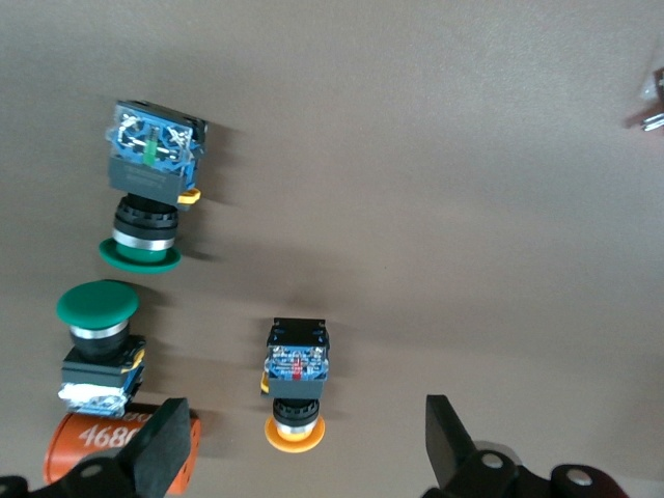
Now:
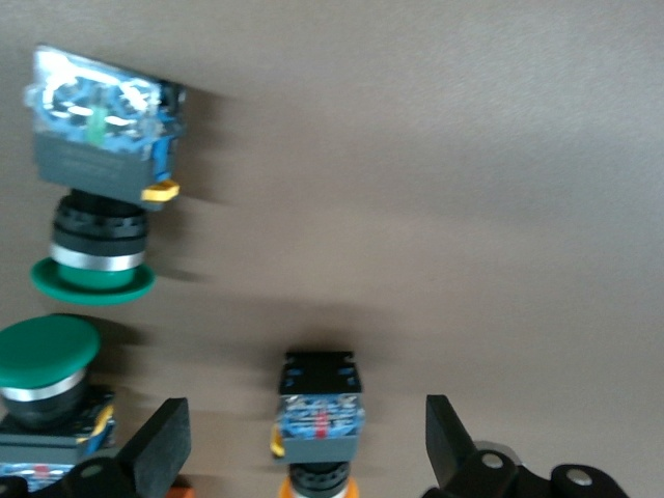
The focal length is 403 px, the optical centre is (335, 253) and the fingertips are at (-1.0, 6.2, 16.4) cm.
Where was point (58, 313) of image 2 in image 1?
[108, 279]
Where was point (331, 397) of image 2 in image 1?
[305, 349]
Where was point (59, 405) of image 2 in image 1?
[109, 344]
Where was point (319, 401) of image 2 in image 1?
[296, 352]
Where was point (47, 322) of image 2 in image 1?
[100, 285]
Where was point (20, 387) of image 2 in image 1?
[83, 328]
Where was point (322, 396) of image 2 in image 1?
[298, 348]
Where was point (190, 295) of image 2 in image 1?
[204, 270]
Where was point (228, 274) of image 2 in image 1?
[233, 256]
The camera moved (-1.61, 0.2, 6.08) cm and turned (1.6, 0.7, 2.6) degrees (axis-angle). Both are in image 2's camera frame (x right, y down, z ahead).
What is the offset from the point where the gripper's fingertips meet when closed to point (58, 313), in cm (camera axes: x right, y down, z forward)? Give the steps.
Same point in image 1: (108, 279)
Lens distortion: small
Corrected for the turn = (108, 279) rotated by (-1.6, -0.7, -2.6) degrees = (103, 301)
Shift in x = 103 - 58 = 45 px
Pixels from centre = 103 - 335 = -232 px
Depth = (focal length * move right - pixels from centre * move ahead) / shift = (403 * (-1.61) - (-232) * 6.08) / 45 = (-648.83 - (-1410.56)) / 45 = 761.73 / 45 = 16.9 cm
Right of the camera = (x - centre x) * depth / focal length = (58 - 335) * 16.9 / 403 = -11.6 cm
Down from the camera = (y - centre y) * depth / focal length = (313 - 253) * 16.9 / 403 = 2.5 cm
From the fingertips = (right, down, depth) - fingertips = (-11.6, 2.5, 16.9) - (-1.0, 6.2, 16.4) = (-10.6, -3.7, 0.5) cm
Is that point where the fingertips would close? no
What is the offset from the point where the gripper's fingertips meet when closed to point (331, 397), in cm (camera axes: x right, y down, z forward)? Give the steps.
Same point in image 1: (305, 349)
Lens distortion: small
Corrected for the turn = (305, 349) rotated by (-1.6, -0.7, -2.6) degrees = (304, 362)
Shift in y = 362 - 397 = -35 px
Pixels from centre = 362 - 253 = 109 px
Depth = (focal length * move down - pixels from centre * move ahead) / shift = (403 * 0.2 - 109 * 6.08) / (-35) = (80.6 - 662.72) / (-35) = -582.12 / (-35) = 16.6 cm
Right of the camera = (x - centre x) * depth / focal length = (331 - 335) * 16.6 / 403 = -0.2 cm
Down from the camera = (y - centre y) * depth / focal length = (397 - 253) * 16.6 / 403 = 5.9 cm
From the fingertips = (right, down, depth) - fingertips = (-0.2, 5.9, 16.6) - (-1.0, 6.2, 16.4) = (0.8, -0.3, 0.2) cm
Is that point where the fingertips would close? yes
